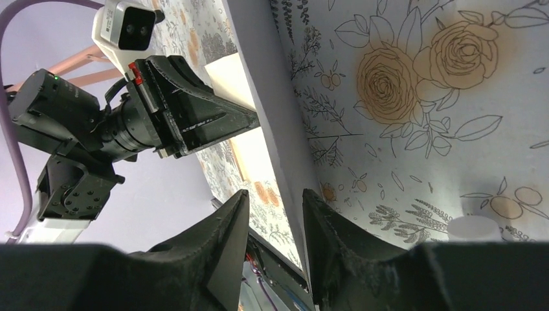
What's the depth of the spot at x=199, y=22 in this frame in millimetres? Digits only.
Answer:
353
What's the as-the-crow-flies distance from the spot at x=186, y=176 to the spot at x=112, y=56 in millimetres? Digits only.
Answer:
670
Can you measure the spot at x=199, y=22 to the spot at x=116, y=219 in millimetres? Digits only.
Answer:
693
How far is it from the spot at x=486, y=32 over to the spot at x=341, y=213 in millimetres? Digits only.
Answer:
168
